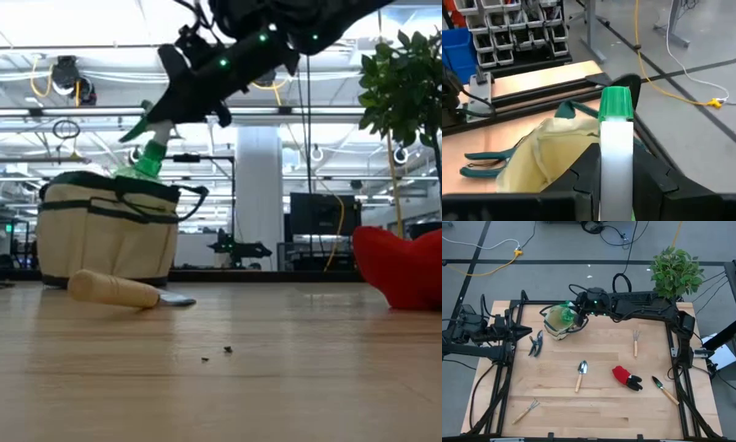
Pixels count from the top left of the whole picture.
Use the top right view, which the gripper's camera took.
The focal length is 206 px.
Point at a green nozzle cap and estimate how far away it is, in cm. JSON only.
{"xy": [616, 104], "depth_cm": 9.3}
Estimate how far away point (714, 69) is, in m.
2.219
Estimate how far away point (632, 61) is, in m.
2.370
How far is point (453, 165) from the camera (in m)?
0.376
